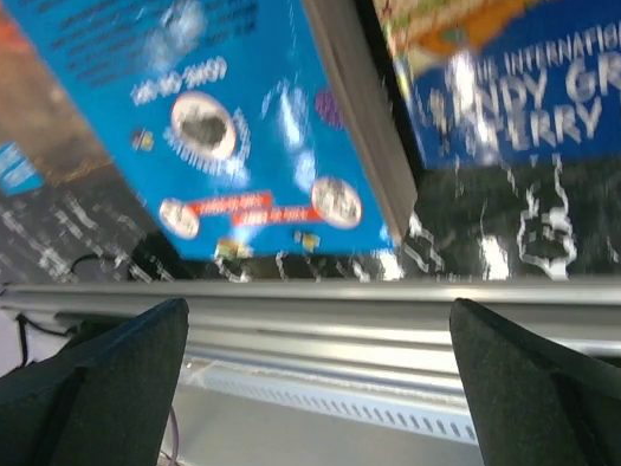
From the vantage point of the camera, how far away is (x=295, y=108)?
16.4 centimetres

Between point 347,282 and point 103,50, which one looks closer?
point 103,50

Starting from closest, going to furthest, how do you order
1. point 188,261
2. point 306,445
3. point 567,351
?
point 567,351 → point 188,261 → point 306,445

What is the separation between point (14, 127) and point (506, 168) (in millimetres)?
257

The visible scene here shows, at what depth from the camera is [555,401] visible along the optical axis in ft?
0.263

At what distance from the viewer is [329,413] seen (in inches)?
16.68

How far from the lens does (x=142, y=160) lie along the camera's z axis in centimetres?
21.7

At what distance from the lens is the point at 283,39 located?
0.486ft

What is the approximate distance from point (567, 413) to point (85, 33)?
19.7 cm

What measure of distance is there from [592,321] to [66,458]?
0.234 meters

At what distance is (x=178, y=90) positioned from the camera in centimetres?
18.2

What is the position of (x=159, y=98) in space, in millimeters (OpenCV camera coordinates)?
(-61, -54, 188)

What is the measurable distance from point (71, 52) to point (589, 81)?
0.612 ft

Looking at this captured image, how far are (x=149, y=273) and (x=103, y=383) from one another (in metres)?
0.325

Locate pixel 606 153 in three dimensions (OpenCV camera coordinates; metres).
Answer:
(0.090, -0.024, 0.138)

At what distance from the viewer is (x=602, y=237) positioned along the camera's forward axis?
0.607 ft

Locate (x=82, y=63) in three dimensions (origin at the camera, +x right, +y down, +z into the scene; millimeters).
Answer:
(-92, -69, 191)

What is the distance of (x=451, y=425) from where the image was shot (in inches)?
13.21

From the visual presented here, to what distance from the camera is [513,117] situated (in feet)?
0.474

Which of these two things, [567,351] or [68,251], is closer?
[567,351]

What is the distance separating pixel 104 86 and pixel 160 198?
5.7 cm

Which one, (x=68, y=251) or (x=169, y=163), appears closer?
(x=169, y=163)

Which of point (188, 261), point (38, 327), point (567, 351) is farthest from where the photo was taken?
point (38, 327)
